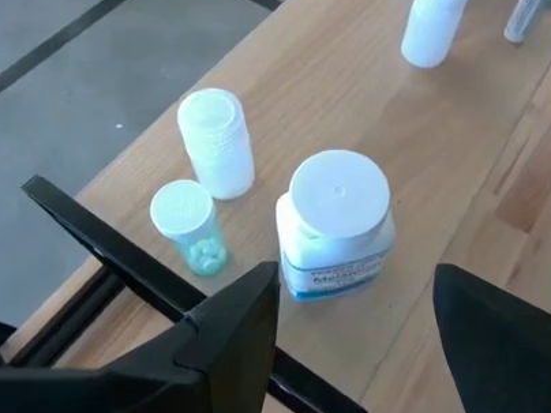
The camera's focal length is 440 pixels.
the surface at (x=302, y=8) depth (millimetres) = 338
pixel of the small greenish bottle = (x=188, y=226)
camera proximity the surface at (x=514, y=156) vs the surface at (x=457, y=412) = surface at (x=457, y=412)
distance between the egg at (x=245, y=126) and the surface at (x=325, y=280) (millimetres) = Not in the image
white bottle in view = Yes
